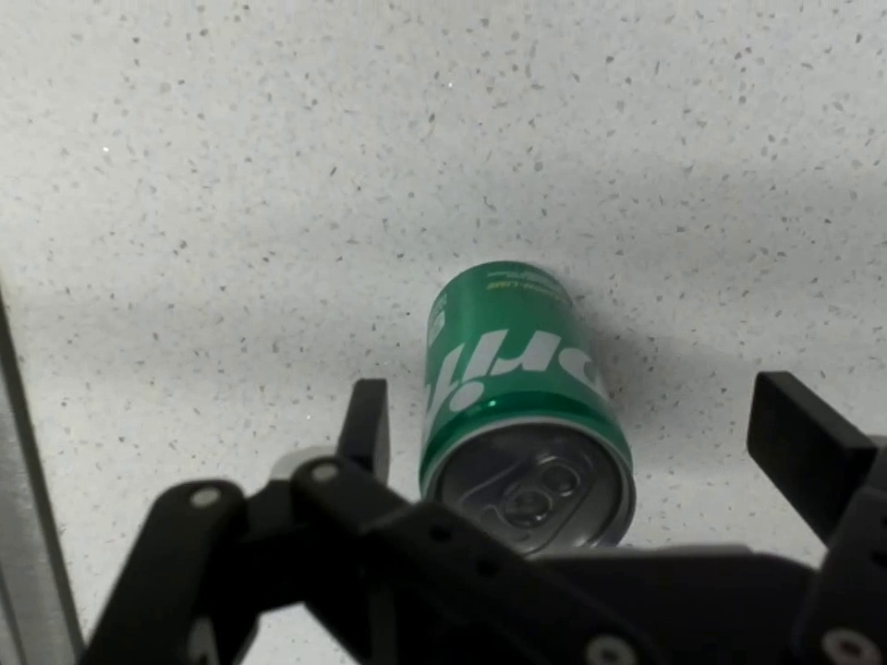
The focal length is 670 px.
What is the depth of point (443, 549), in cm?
8.7
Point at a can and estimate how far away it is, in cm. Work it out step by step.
Pixel: (524, 460)
Edge pixels: (424, 418), (607, 396)
Apparent span = sqrt((607 - 424)**2 + (418 - 396)**2) = 184 px
Actual span ~ 4.9 cm
Distance from the camera = focal length * actual span / apparent span = 670 * 4.9 / 184 = 17.8 cm
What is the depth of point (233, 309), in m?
0.264
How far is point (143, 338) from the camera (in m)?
0.270
